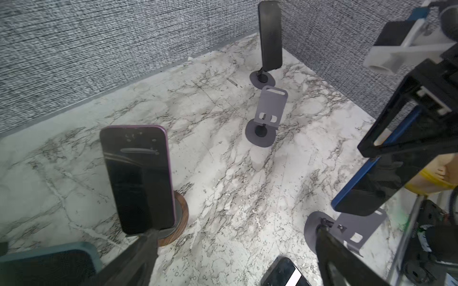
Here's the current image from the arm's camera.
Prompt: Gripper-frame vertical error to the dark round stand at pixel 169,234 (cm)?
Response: Down 17 cm

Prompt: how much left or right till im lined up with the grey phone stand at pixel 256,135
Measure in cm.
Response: Right 6 cm

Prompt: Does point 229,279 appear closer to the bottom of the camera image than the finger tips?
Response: Yes

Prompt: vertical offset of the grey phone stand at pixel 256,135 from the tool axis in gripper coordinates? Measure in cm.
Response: Down 8 cm

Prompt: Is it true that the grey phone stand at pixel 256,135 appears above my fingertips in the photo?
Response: Yes

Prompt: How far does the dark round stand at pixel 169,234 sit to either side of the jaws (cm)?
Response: Left 11 cm

